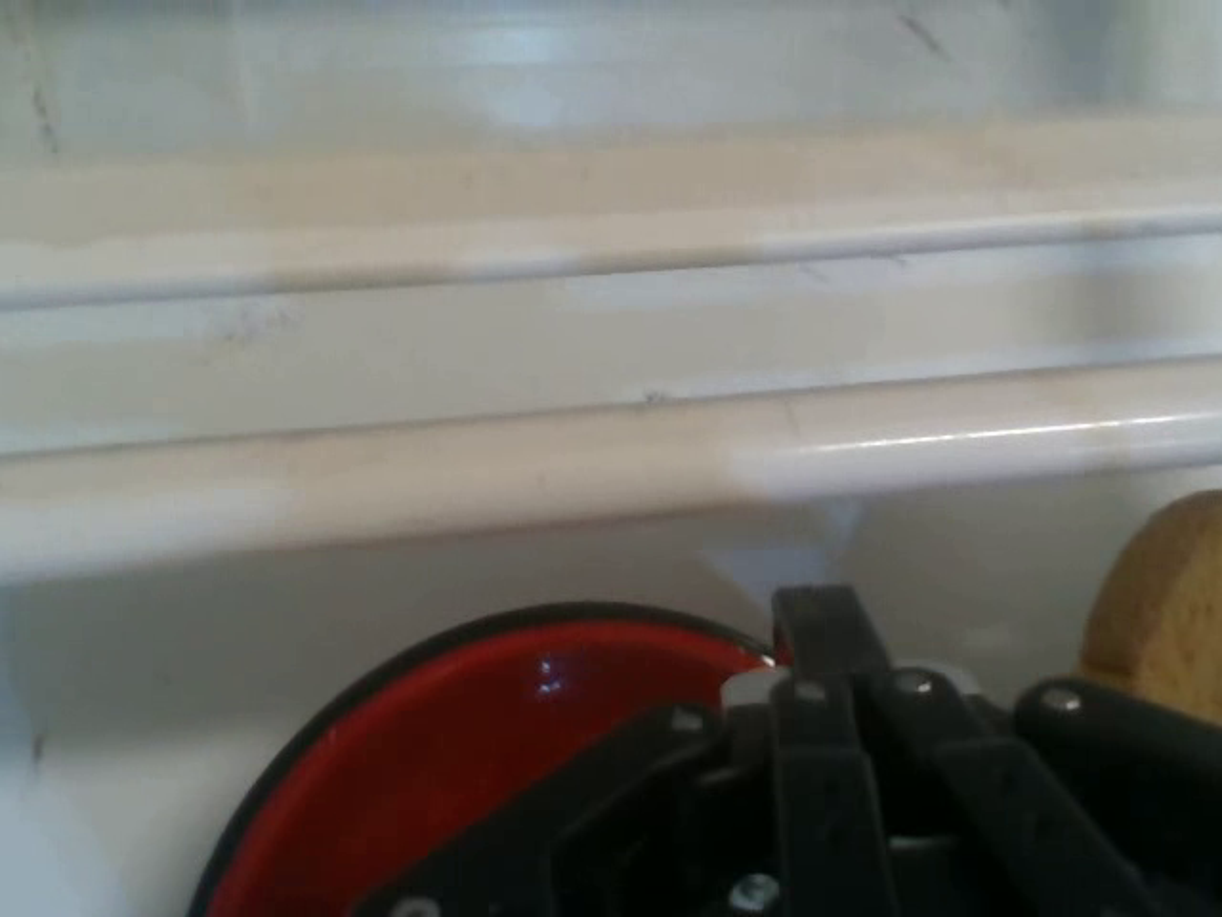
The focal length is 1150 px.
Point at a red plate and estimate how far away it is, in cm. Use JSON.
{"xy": [443, 734], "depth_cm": 24.0}
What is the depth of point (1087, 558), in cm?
32.4
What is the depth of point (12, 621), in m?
0.285
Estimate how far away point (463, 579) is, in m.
0.301
